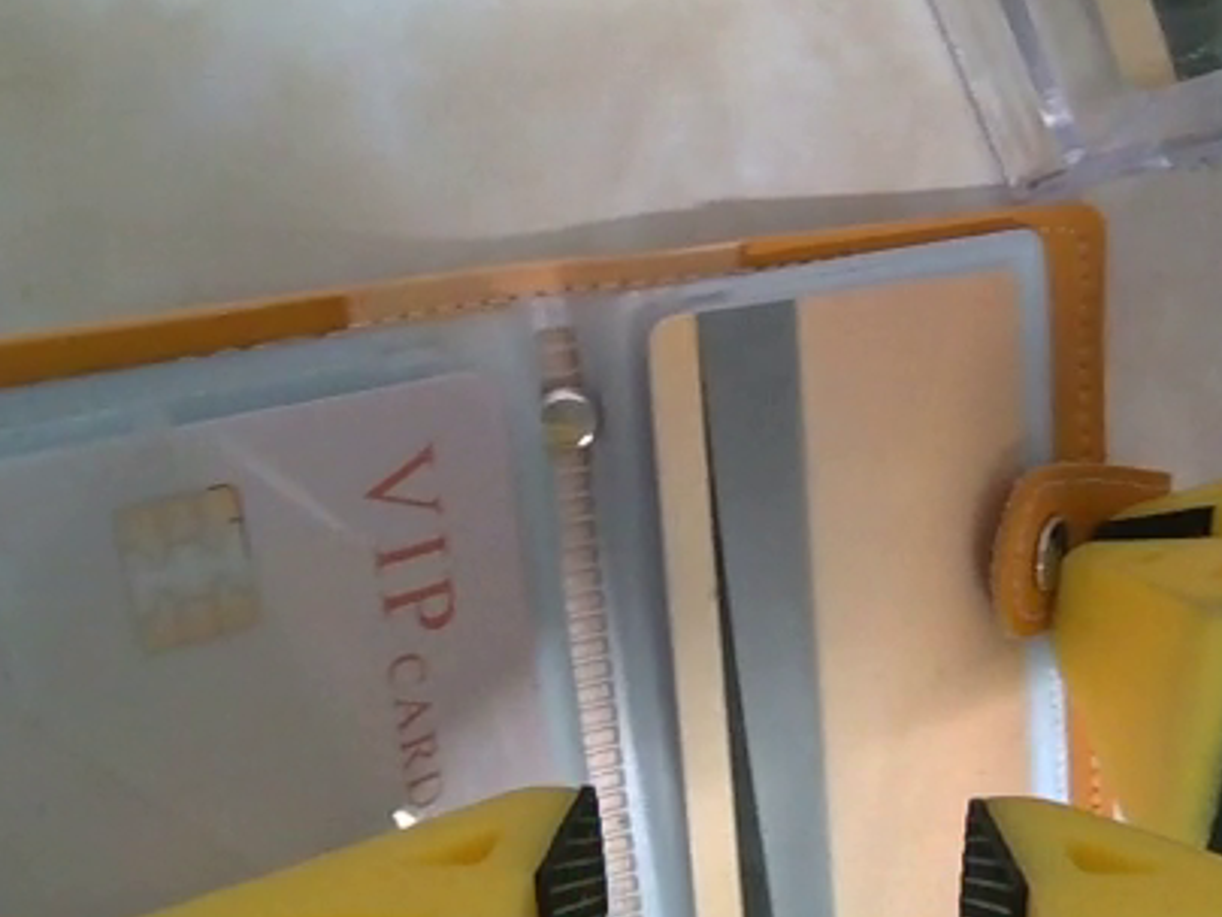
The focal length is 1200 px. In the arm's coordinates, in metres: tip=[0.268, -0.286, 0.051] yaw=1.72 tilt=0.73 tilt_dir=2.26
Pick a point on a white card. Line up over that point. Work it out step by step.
White card: pixel (313, 618)
Spot straight below the gripper: (576, 723)
Offset right in the picture ≈ -0.024 m
Offset up in the picture ≈ 0.014 m
Picture right, in the arm's axes = (cos(yaw), sin(yaw)) = (cos(1.72), sin(1.72)) = (-0.149, 0.989)
Picture up, in the arm's axes = (-sin(yaw), cos(yaw)) = (-0.989, -0.149)
Move = offset right × picture right + offset up × picture up = -0.024 × (-0.149, 0.989) + 0.014 × (-0.989, -0.149) = (-0.010, -0.026) m
Goal = tip + move = (0.268, -0.286) + (-0.010, -0.026) = (0.258, -0.312) m
Length of the move = √((-0.010)² + (-0.026)²) = 0.028 m
Lined up to begin with (within 0.02 m)? 0.028 ≥ 0.02, so no
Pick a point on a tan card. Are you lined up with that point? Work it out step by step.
Tan card: pixel (902, 588)
Spot straight below the gripper: (576, 723)
Offset right in the picture ≈ 0.040 m
Offset up in the picture ≈ 0.009 m
Picture right, in the arm's axes = (cos(yaw), sin(yaw)) = (cos(1.72), sin(1.72)) = (-0.149, 0.989)
Picture up, in the arm's axes = (-sin(yaw), cos(yaw)) = (-0.989, -0.149)
Move = offset right × picture right + offset up × picture up = 0.040 × (-0.149, 0.989) + 0.009 × (-0.989, -0.149) = (-0.015, 0.038) m
Goal = tip + move = (0.268, -0.286) + (-0.015, 0.038) = (0.253, -0.248) m
Length of the move = √((-0.015)² + 0.038²) = 0.041 m
Lined up (within 0.02 m)? 0.041 ≥ 0.02, so no
